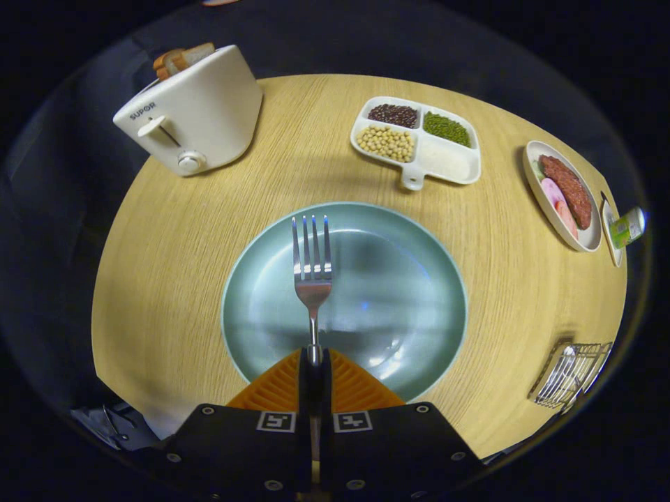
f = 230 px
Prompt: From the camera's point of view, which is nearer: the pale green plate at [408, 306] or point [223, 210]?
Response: The pale green plate at [408, 306]

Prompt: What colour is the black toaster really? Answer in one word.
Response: White

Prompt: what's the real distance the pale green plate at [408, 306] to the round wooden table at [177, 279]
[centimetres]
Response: About 26.5 cm

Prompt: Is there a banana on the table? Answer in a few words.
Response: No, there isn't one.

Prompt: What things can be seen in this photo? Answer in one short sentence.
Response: A toaster with bread, a divided dish of beans and grains, a large plate, a fork held by a gripper, a dish of meat, a small green and white container and a metal rack are on or over a wooden table.

